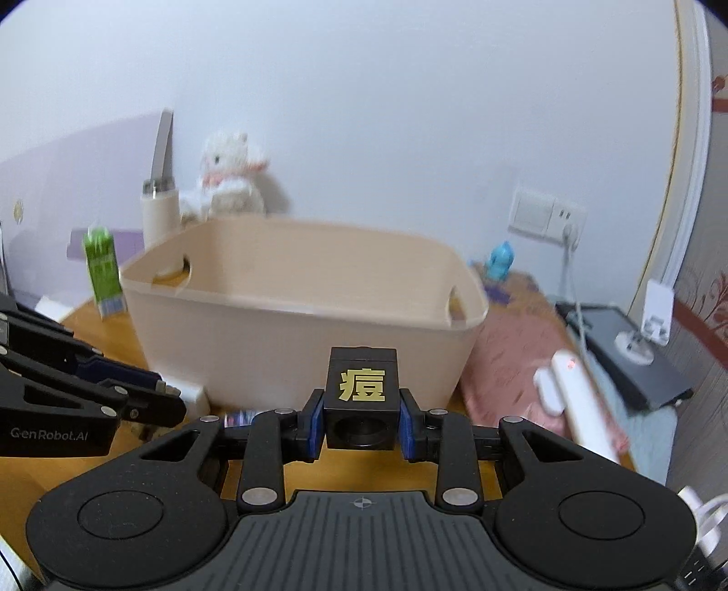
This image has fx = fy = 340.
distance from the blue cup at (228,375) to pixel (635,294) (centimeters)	not found
white tube (x, y)	(578,400)
which farther pixel (635,368) vs the gold character	pixel (635,368)
camera range to pixel (180,581) (centimeters)	3
pixel (113,373) depth from viewpoint (centimeters)	16
